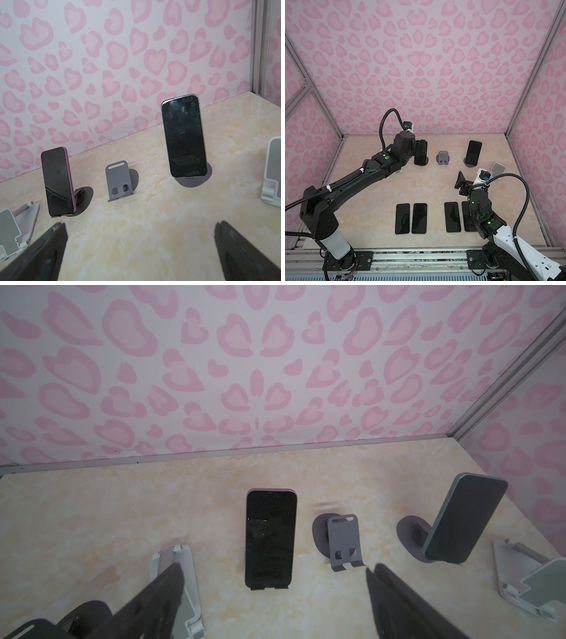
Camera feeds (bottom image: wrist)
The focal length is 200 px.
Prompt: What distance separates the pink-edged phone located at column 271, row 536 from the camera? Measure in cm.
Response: 28.4

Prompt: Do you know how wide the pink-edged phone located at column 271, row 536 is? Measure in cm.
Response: 7.0

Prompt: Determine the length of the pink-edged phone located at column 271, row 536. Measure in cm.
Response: 14.6

